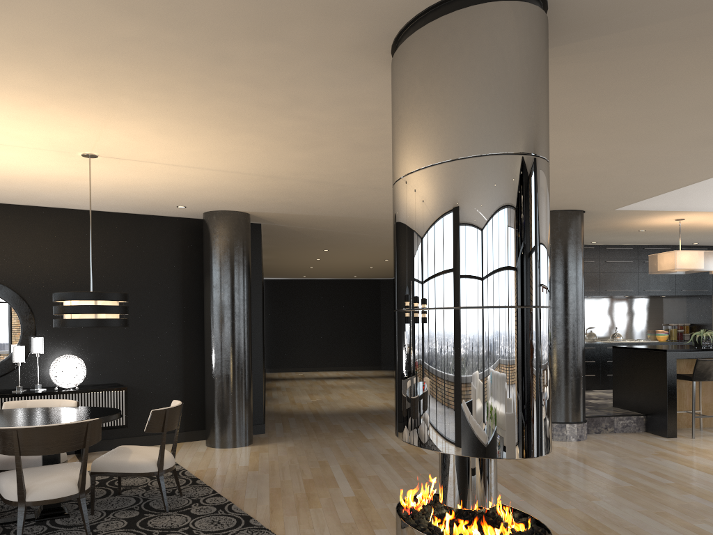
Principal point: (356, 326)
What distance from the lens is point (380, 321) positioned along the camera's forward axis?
60.4 ft

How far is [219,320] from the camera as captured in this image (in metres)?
7.06

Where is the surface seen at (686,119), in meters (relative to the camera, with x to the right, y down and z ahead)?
(2.16, -1.35, 4.02)

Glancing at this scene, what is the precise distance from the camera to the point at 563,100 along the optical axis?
365 centimetres

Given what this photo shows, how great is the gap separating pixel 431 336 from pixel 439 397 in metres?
0.25

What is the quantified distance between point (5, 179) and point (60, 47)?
3.10 m

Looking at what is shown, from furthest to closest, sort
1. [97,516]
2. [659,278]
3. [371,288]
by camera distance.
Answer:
[371,288] → [659,278] → [97,516]

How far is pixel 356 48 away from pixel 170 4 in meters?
0.87

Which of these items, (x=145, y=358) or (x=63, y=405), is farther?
(x=145, y=358)

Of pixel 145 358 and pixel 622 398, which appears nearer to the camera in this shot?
pixel 145 358

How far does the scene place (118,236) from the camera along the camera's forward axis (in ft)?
23.3

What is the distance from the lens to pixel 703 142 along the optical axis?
14.9 feet

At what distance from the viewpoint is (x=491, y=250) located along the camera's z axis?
239 cm

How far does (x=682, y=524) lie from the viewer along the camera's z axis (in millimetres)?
4279

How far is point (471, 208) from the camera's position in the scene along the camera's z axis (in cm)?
242

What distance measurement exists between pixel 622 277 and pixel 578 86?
7.98 metres

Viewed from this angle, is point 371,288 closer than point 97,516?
No

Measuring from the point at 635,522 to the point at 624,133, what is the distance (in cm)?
274

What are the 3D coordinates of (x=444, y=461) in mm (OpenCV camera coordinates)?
(394, 604, 2749)

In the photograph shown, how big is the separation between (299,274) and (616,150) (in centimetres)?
1211

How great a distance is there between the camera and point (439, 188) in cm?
252

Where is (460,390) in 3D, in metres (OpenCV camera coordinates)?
(0.42, 0.26, 2.46)

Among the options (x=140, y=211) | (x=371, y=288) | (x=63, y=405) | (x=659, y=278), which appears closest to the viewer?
(x=63, y=405)
